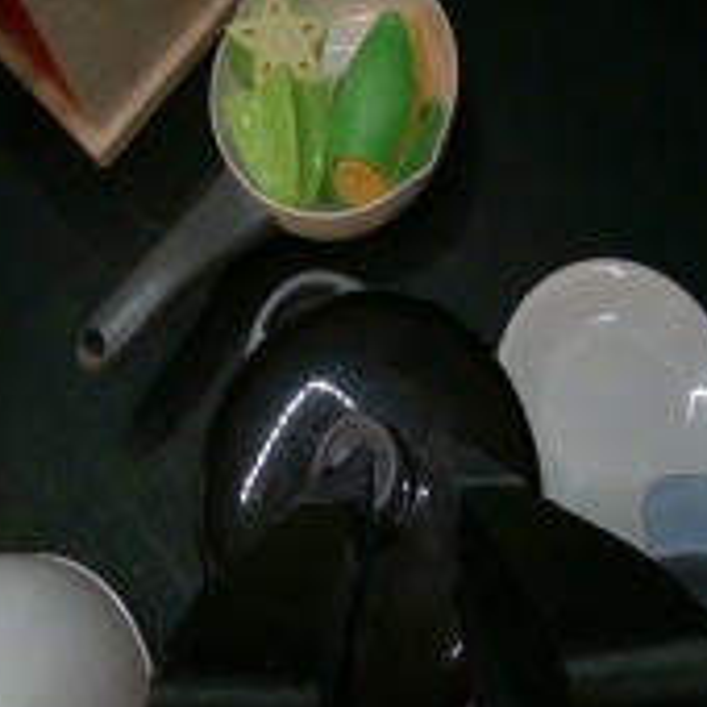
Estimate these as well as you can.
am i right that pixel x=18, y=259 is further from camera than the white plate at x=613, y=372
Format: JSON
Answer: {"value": true}
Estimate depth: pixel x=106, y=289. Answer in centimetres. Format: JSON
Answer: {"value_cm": 31.6}
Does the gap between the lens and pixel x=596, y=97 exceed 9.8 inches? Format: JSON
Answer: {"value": true}
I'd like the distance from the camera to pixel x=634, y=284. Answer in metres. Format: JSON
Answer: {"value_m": 0.276}
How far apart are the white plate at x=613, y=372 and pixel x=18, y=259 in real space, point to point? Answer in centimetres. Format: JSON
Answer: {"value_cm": 28.3}
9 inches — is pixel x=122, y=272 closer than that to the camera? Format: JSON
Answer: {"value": false}
